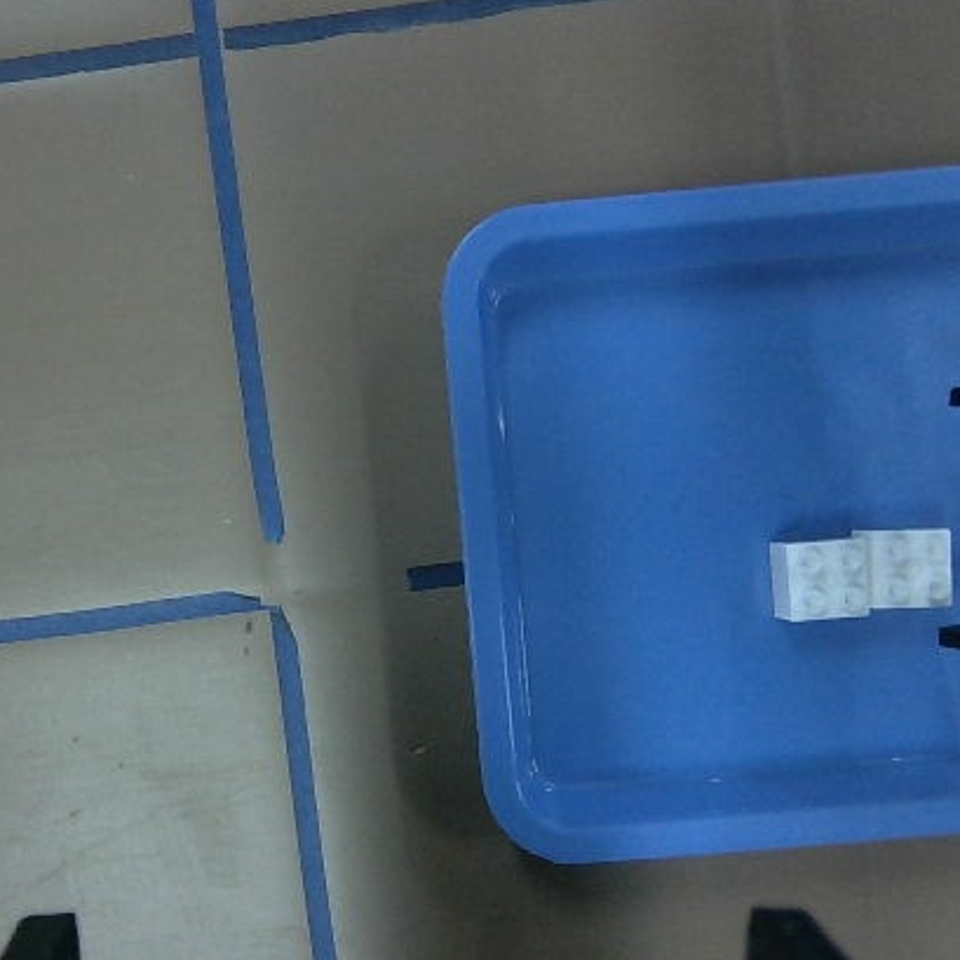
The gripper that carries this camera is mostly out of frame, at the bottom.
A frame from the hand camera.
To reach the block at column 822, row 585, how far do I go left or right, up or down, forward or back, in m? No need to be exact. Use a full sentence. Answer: To bring the fingertips to the block at column 822, row 585, the gripper must move 0.19 meters to the right, 0.01 meters up and 0.28 meters forward.
